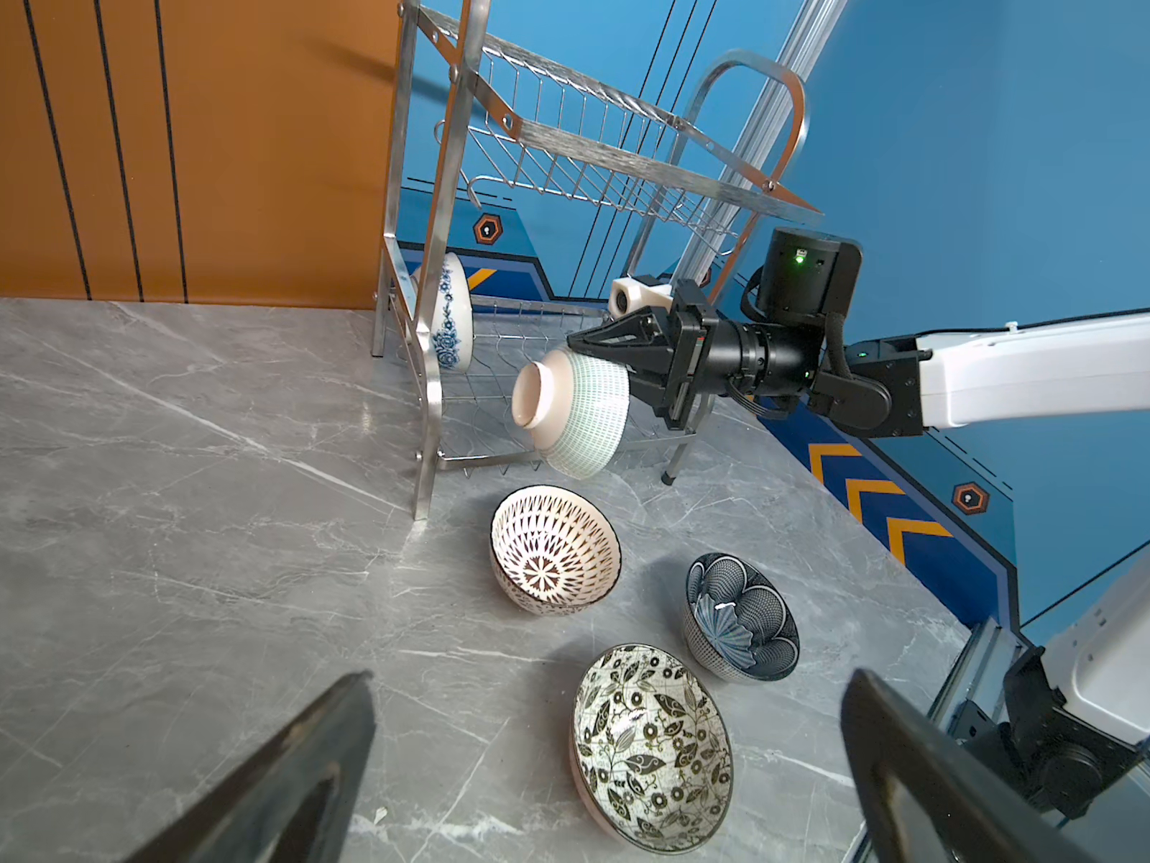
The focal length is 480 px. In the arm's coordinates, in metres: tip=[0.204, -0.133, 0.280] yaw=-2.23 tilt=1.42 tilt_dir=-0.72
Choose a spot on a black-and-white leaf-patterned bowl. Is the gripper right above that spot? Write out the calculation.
Black-and-white leaf-patterned bowl: at (652, 747)
Spot straight below the gripper: below the picture
Gap right in the picture ≈ 0.144 m
Gap up in the picture ≈ 0.109 m
Picture right, in the arm's axes = (cos(yaw), sin(yaw)) = (cos(-2.23), sin(-2.23)) = (-0.612, -0.790)
Picture up, in the arm's axes = (-sin(yaw), cos(yaw)) = (0.790, -0.612)
Move = gap right × picture right + gap up × picture up = 0.144 × (-0.612, -0.790) + 0.109 × (0.790, -0.612) = (-0.002, -0.180) m
Target = tip + move = (0.204, -0.133) + (-0.002, -0.180) = (0.202, -0.313) m
Distance to move = √((-0.002)² + (-0.180)²) = 0.180 m
Lined up (within 0.02 m)? 0.180 ≥ 0.02, so no
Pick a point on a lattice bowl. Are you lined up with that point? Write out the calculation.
Lattice bowl: at (556, 549)
Spot straight below the gripper: below the picture
Gap right in the picture ≈ 0.054 m
Gap up in the picture ≈ 0.248 m
Picture right, in the arm's axes = (cos(yaw), sin(yaw)) = (cos(-2.23), sin(-2.23)) = (-0.612, -0.790)
Picture up, in the arm's axes = (-sin(yaw), cos(yaw)) = (0.790, -0.612)
Move = gap right × picture right + gap up × picture up = 0.054 × (-0.612, -0.790) + 0.248 × (0.790, -0.612) = (0.163, -0.194) m
Target = tip + move = (0.204, -0.133) + (0.163, -0.194) = (0.367, -0.327) m
Distance to move = √(0.163² + (-0.194)²) = 0.253 m
Lined up (within 0.02 m)? 0.253 ≥ 0.02, so no
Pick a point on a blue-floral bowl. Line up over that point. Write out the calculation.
Blue-floral bowl: at (738, 621)
Spot straight below the gripper: below the picture
Gap right in the picture ≈ 0.241 m
Gap up in the picture ≈ 0.225 m
Picture right, in the arm's axes = (cos(yaw), sin(yaw)) = (cos(-2.23), sin(-2.23)) = (-0.612, -0.790)
Picture up, in the arm's axes = (-sin(yaw), cos(yaw)) = (0.790, -0.612)
Move = gap right × picture right + gap up × picture up = 0.241 × (-0.612, -0.790) + 0.225 × (0.790, -0.612) = (0.030, -0.328) m
Target = tip + move = (0.204, -0.133) + (0.030, -0.328) = (0.234, -0.461) m
Distance to move = √(0.030² + (-0.328)²) = 0.329 m
Lined up already (within 0.02 m)? 0.329 ≥ 0.02, so no
